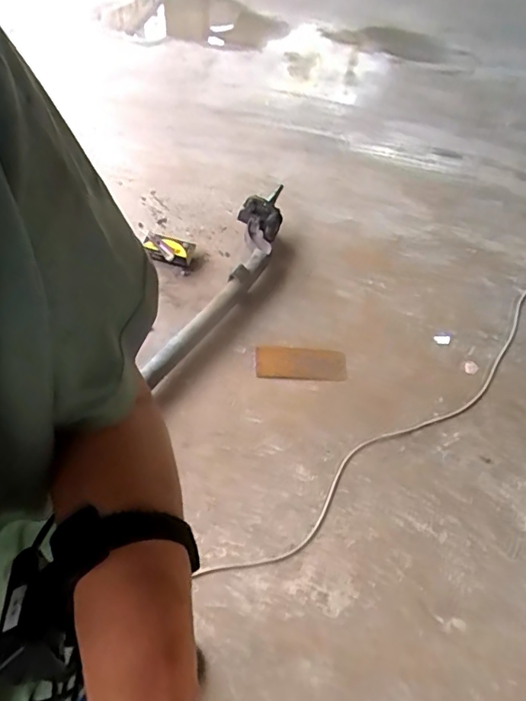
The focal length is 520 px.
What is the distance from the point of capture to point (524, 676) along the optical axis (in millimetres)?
1237

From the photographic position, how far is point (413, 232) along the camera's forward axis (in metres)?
2.037

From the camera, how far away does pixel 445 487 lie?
148.6 cm

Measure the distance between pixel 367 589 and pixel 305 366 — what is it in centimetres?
64.8

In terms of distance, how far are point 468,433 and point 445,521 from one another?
0.939 feet

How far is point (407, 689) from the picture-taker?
1209 mm

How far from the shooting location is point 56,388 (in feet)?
0.879

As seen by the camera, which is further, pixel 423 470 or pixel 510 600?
pixel 423 470

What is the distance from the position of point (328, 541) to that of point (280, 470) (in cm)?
22.4

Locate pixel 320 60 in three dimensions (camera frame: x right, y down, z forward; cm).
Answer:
(23.0, -116.1, 208.6)

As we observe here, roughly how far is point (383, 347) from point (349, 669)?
92.3 cm

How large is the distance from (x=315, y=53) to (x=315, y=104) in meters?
0.188

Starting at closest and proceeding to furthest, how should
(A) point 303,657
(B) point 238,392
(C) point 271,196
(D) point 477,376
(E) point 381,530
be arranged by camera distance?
1. (A) point 303,657
2. (E) point 381,530
3. (B) point 238,392
4. (D) point 477,376
5. (C) point 271,196

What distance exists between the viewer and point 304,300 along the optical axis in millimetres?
1748

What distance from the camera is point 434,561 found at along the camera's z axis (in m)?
1.367

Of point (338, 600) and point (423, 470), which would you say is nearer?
point (338, 600)

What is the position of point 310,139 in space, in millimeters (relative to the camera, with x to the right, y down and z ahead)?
(186, -821, 2031)

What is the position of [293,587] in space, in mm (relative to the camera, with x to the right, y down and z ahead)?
(75, 588, 1291)

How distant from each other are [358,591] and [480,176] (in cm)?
171.1

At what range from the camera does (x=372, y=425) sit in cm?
154.7

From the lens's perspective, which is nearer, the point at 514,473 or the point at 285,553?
the point at 285,553

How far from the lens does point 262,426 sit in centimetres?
150.8

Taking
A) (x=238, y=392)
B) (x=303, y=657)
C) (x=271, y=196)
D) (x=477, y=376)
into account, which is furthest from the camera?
(x=271, y=196)
